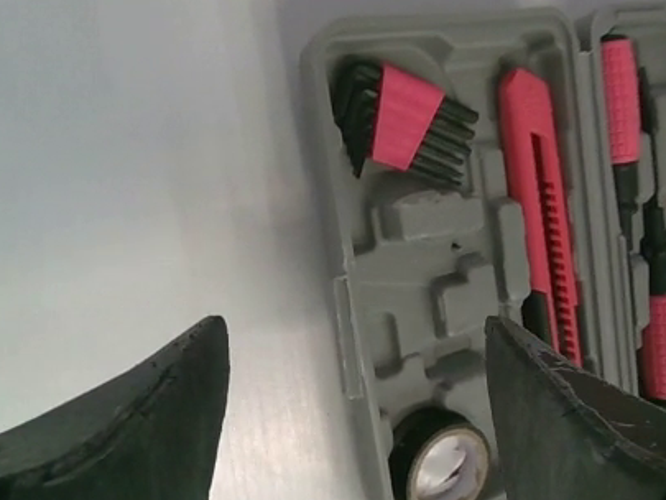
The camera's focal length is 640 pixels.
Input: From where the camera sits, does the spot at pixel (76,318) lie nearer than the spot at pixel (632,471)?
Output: no
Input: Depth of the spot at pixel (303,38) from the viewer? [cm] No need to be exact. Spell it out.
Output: twenty-three centimetres
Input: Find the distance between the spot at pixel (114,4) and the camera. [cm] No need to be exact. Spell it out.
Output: twenty centimetres
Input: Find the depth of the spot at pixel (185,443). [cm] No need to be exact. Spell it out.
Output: eleven centimetres
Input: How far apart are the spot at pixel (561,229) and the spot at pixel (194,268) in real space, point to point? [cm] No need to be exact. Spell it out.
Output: fifteen centimetres
